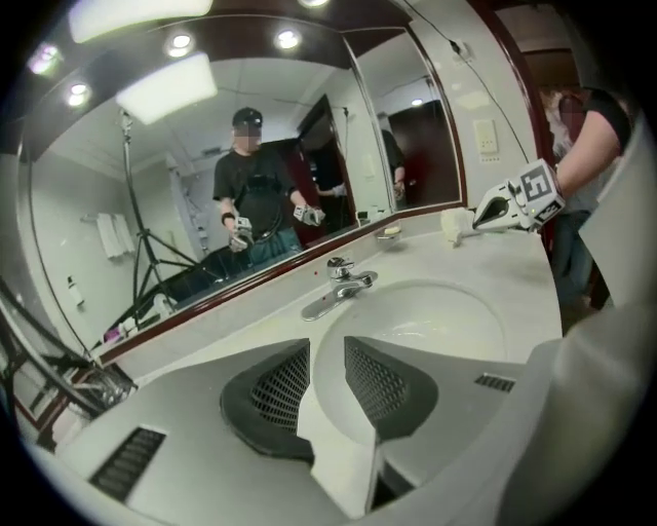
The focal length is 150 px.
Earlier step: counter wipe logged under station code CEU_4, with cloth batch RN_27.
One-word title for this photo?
Bathroom
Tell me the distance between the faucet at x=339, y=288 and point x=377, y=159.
95.6 centimeters.
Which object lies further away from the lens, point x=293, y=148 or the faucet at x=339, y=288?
Point x=293, y=148.
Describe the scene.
A bathroom counter with a white sink and a chrome faucet sits below a large mirror with a dark reddish-brown frame. The mirror reflects a person in a black cap and black shirt holding handheld grippers, along with a tripod and hanging white towels. Grey gripper jaws fill the foreground, and another gripper is held over the right side of the counter.
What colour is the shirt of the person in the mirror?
Black
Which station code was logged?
The station code logged was CEU_4.
